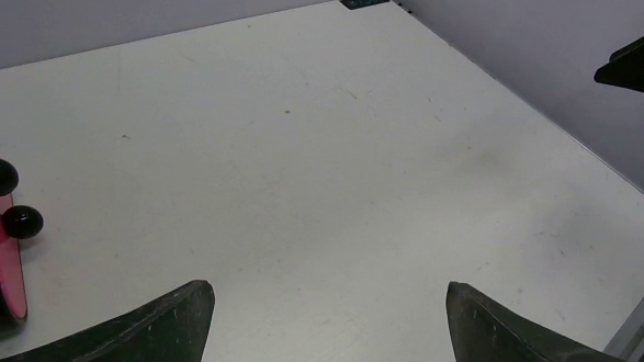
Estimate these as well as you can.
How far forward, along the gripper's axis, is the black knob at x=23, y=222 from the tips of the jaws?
about 6.5 inches
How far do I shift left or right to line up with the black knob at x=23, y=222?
left 10.8 inches
